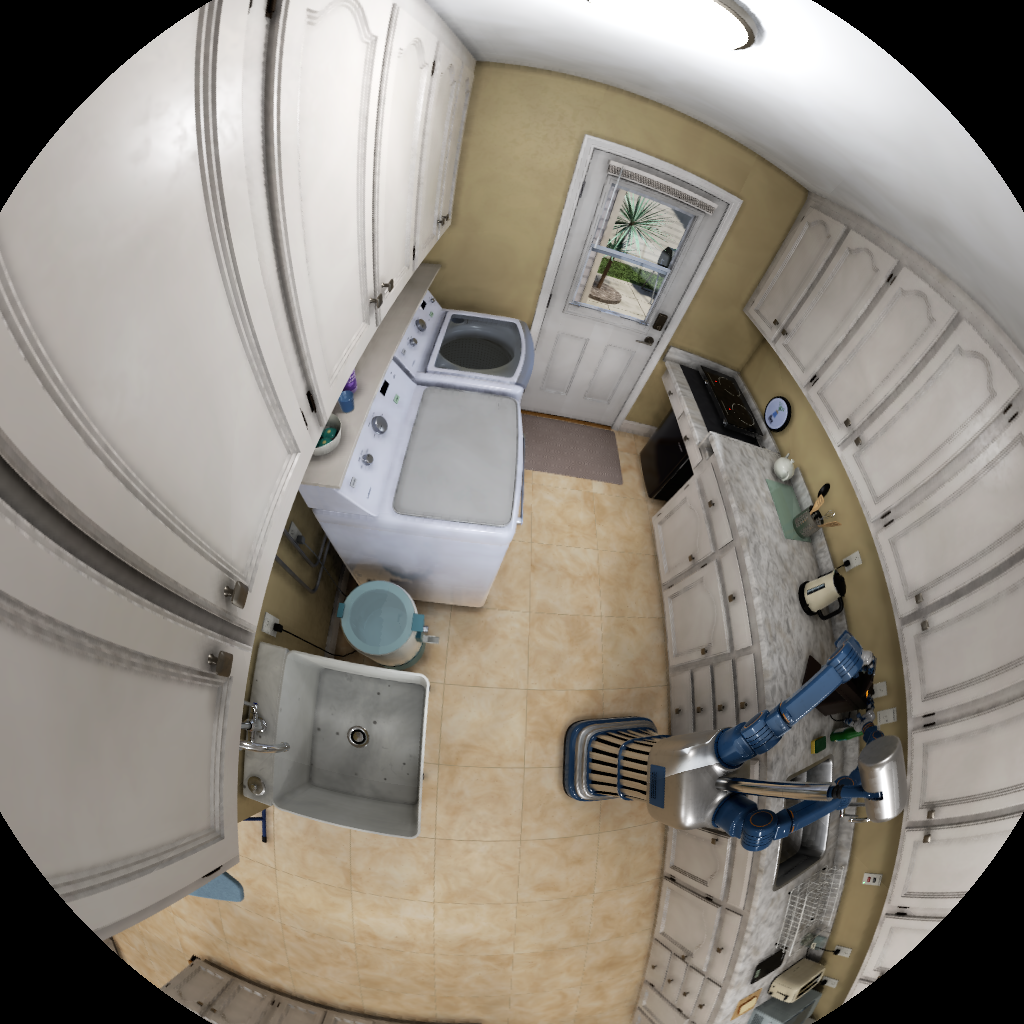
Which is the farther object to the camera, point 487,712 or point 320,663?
point 487,712

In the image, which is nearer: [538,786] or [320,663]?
[320,663]

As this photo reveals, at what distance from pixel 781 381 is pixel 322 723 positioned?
3.150 metres

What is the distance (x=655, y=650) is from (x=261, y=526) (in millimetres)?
2222

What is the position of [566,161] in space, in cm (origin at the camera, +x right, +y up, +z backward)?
(27.9, 179.2, -118.6)

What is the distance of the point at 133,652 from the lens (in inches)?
7.45

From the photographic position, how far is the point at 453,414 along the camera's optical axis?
4.565 feet

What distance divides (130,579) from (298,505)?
1.105 m

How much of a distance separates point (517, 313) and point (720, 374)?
1559 millimetres

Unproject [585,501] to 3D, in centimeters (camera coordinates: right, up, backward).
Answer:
(52.4, 7.5, -251.4)

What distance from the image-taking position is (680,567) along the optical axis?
196.1cm

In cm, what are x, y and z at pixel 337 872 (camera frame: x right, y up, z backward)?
(-94.0, -194.3, -104.6)

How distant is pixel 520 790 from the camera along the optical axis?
1.512 meters

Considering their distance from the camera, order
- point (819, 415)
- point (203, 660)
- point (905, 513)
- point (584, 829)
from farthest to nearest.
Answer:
point (584, 829)
point (819, 415)
point (905, 513)
point (203, 660)

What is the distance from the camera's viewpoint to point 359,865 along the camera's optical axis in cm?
110.7

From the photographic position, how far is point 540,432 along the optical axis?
2762 millimetres

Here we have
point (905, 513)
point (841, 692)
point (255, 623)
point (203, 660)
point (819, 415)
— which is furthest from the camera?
point (819, 415)

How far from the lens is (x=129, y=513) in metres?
0.194

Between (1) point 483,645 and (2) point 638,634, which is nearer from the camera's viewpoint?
(1) point 483,645

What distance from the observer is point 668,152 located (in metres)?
1.039

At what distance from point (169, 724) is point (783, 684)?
1843mm

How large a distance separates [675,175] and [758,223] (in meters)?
0.603

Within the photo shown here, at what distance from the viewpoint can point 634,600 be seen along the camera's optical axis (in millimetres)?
2196
